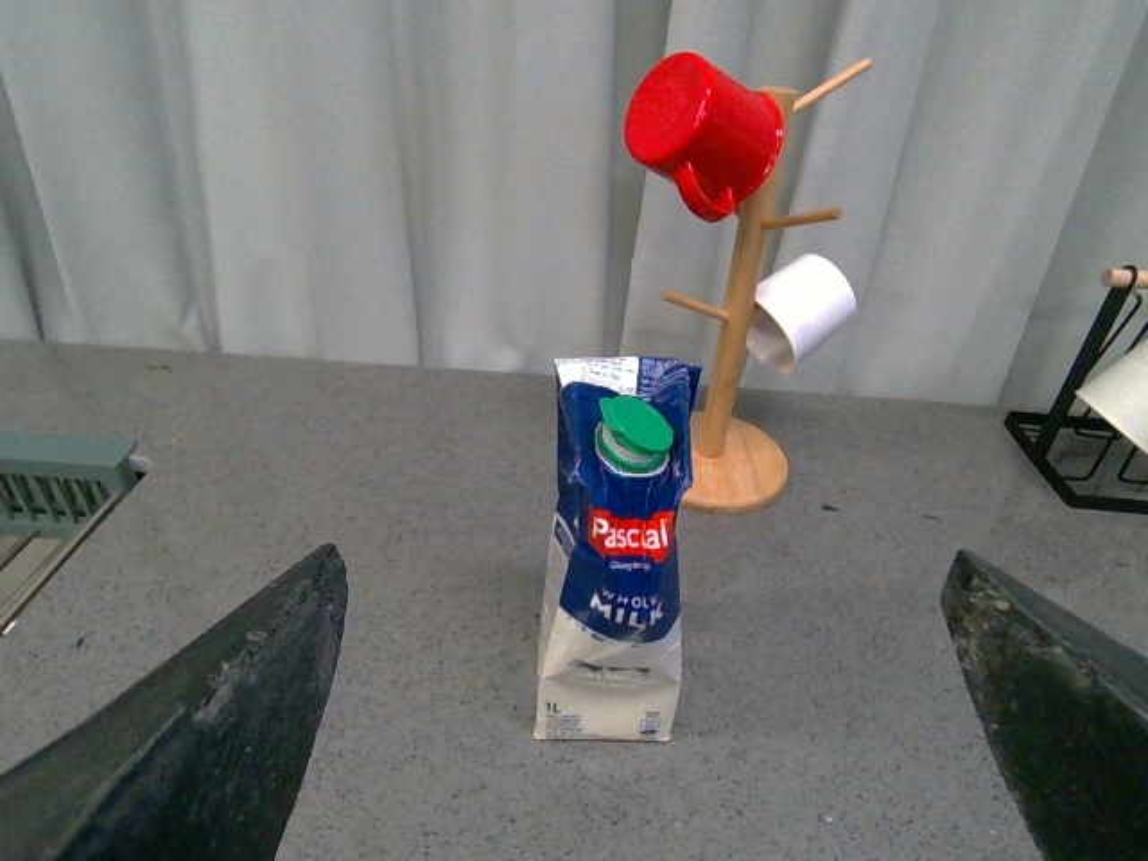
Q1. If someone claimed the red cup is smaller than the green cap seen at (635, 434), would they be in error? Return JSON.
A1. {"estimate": "yes"}

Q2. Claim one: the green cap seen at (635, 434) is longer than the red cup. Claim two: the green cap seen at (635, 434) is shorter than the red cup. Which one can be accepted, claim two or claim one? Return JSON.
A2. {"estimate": "claim two"}

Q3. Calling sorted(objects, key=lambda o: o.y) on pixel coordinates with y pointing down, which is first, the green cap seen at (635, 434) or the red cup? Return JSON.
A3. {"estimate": "the red cup"}

